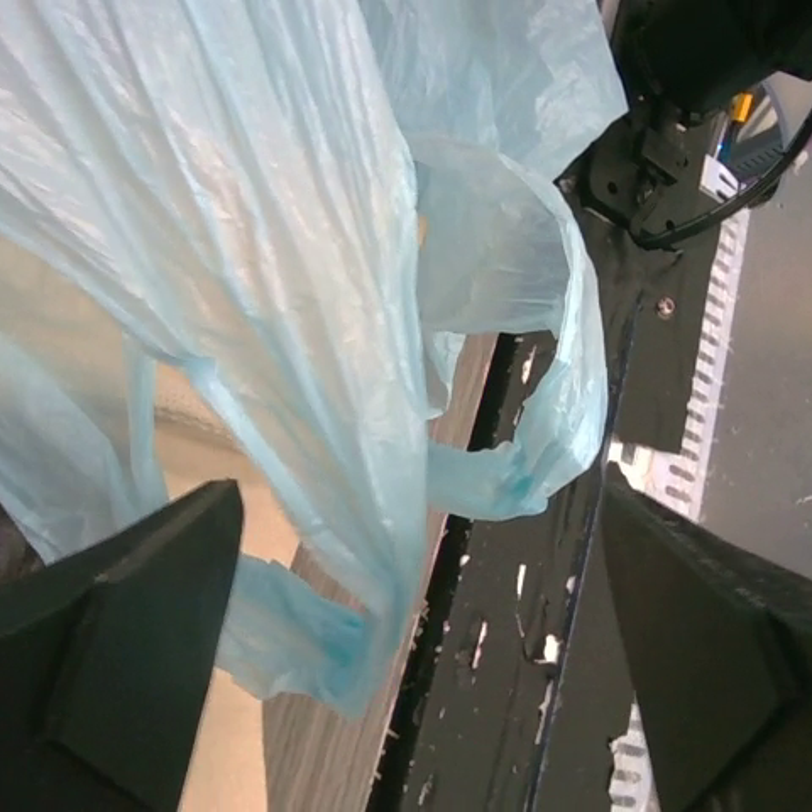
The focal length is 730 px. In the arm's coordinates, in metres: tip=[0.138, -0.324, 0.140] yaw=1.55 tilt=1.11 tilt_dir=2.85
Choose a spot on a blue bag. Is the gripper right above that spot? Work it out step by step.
Blue bag: pixel (61, 193)
Spot straight below the gripper: (288, 510)
Gap right in the picture: about -0.069 m
Gap up in the picture: about 0.051 m
Picture right, in the arm's axes = (cos(yaw), sin(yaw)) = (cos(1.55), sin(1.55)) = (0.021, 1.000)
Picture up, in the arm's axes = (-sin(yaw), cos(yaw)) = (-1.000, 0.021)
Move = gap right * picture right + gap up * picture up = -0.069 * (0.021, 1.000) + 0.051 * (-1.000, 0.021) = (-0.052, -0.068) m
Goal = tip + move = (0.138, -0.324) + (-0.052, -0.068) = (0.086, -0.392) m
Distance to move = sqrt((-0.052)^2 + (-0.068)^2) = 0.086 m
Lined up (within 0.02 m)? 0.086 >= 0.02, so no
